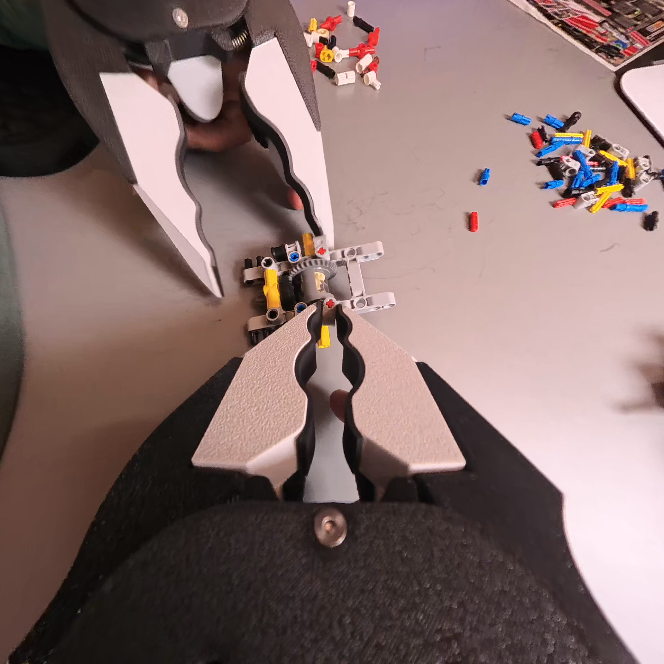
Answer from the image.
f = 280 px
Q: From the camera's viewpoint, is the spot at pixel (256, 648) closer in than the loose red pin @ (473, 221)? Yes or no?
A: yes
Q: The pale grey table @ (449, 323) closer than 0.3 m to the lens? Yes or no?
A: yes
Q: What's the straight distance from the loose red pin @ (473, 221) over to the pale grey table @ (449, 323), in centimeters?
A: 8.1 cm
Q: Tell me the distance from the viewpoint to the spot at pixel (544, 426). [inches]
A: 6.3 in
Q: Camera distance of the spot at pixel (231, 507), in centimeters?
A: 5.2 cm
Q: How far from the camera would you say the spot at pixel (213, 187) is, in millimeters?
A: 205 mm
